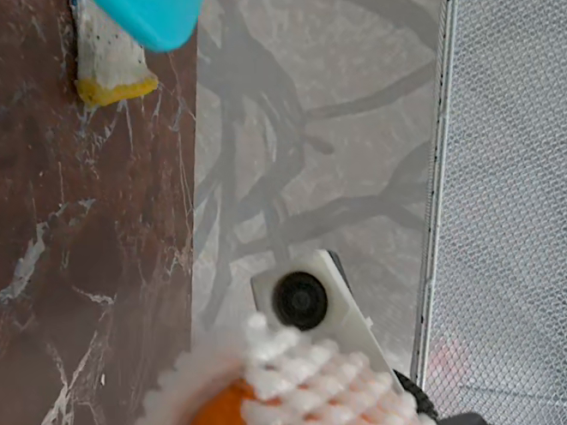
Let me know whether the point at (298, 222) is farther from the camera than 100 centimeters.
no
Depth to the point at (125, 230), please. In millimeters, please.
Somewhere near 369 millimeters.
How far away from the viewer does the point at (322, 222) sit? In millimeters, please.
The point at (322, 222) sits about 601 millimeters away.
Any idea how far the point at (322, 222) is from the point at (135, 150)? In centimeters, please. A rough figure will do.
About 26 centimeters, straight-line.
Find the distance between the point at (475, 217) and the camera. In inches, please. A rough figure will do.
The depth is 22 inches.
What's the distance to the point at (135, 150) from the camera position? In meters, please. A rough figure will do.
0.38 meters from the camera.
